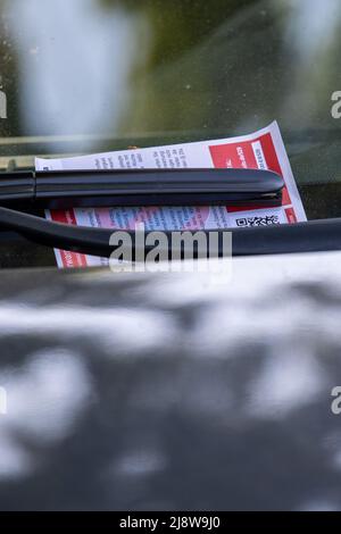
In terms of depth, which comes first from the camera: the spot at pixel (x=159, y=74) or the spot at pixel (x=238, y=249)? spot at pixel (x=238, y=249)
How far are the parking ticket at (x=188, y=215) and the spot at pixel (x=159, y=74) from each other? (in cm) 16.6
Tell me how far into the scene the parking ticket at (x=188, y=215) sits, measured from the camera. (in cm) 100.8
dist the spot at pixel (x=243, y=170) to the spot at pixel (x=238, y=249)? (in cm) 8.3
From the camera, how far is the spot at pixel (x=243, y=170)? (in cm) 102.2
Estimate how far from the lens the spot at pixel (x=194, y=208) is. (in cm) 100.8
